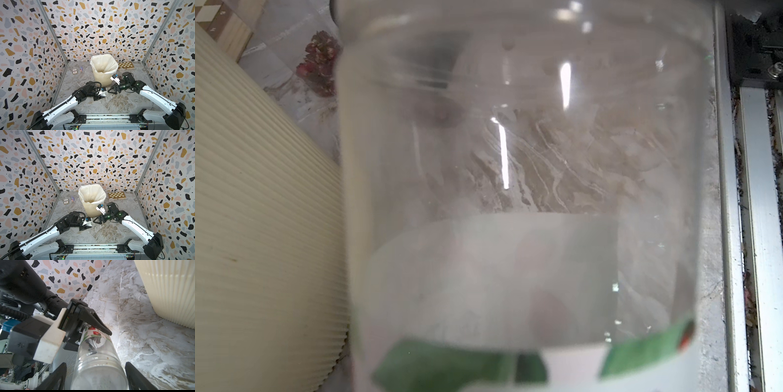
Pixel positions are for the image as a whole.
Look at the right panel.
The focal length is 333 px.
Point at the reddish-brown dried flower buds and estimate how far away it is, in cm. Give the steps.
Pixel: (319, 53)
Edges: (314, 91), (321, 31)
Span in the image = √((321 - 314)² + (91 - 31)²) = 60 px
Actual span ≈ 5.7 cm
Distance = focal length · actual span / span in the image = 333 · 5.7 / 60 = 31.6 cm
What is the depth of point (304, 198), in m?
0.213
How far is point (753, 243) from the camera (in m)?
0.264
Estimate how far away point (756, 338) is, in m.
0.240
